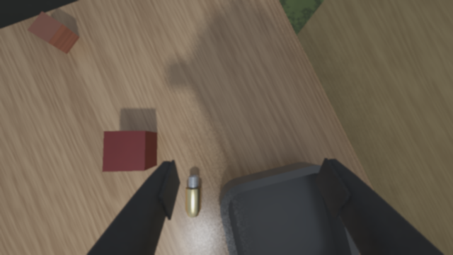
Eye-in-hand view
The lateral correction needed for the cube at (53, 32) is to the left.
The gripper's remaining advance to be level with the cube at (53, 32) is 6 inches.
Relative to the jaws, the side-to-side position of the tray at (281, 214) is 2 inches right.
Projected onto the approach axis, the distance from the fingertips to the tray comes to 2 inches.
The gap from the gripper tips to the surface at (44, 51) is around 11 inches.
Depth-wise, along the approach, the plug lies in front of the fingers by 2 inches.
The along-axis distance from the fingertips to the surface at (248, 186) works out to 2 inches.
